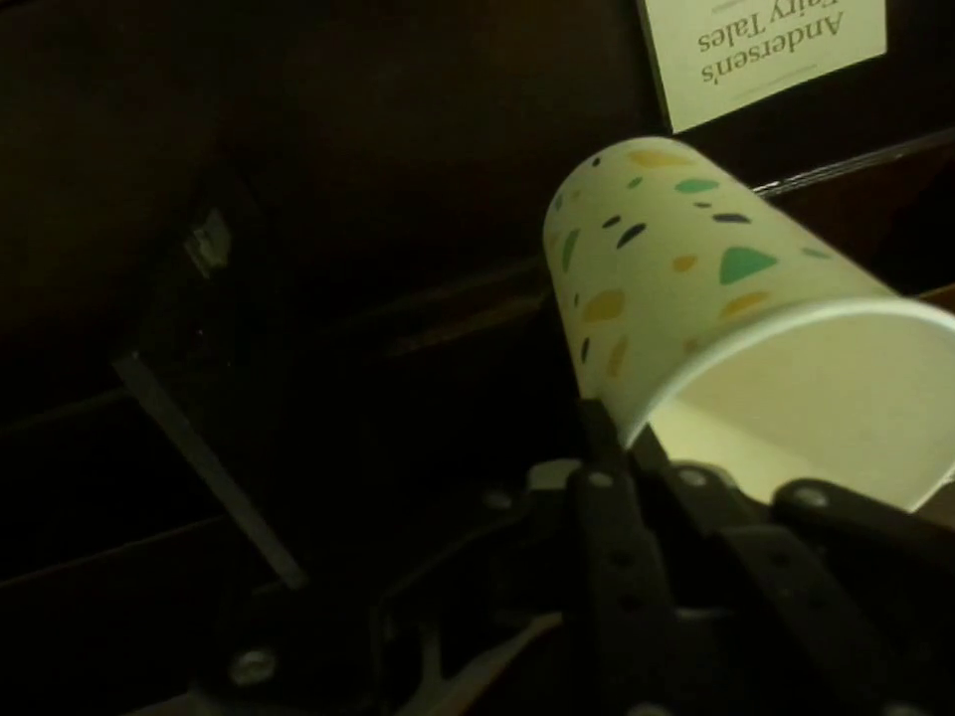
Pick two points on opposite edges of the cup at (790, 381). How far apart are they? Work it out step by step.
Physical size ≈ 12.7 cm
Edge pixels: (544, 224), (945, 479)
Apparent size = sqrt((945 - 544)^2 + (479 - 224)^2) = 475 px
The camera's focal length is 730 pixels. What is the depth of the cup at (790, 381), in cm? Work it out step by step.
Distance = focal length * physical size / apparent size = 730 * 12.7 / 475 = 19.5 cm
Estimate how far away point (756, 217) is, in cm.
17.1
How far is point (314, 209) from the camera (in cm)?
44.7
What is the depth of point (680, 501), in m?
0.117
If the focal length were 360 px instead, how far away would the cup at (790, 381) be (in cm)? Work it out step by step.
Distance = focal length * physical size / apparent size = 360 * 12.7 / 475 = 9.6 cm
